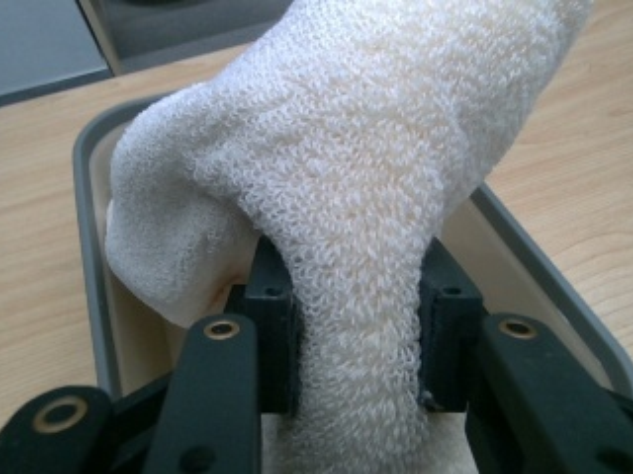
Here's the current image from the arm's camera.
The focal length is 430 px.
Input: What depth would a depth sensor at the camera report for the spot at (x=270, y=121) in meters?
Output: The camera is 0.087 m from the spot at (x=270, y=121).
Input: At what distance from the camera does the spot at (x=208, y=409) appear in meters?
Output: 0.055 m or so.
Input: the spot at (x=143, y=56) further than 0.84 m from cam
Output: Yep
Input: Which of the spot at (x=537, y=259) or the spot at (x=469, y=237) is the shorter distance from the camera?
Output: The spot at (x=537, y=259) is closest.
Input: Please tell me the depth of the spot at (x=117, y=64) as seen from the camera. I need it in meters.
Output: Close to 1.310 m.
Input: Depth estimate for the spot at (x=289, y=180), please. I need it in meters.
Output: I'd say 0.085 m.
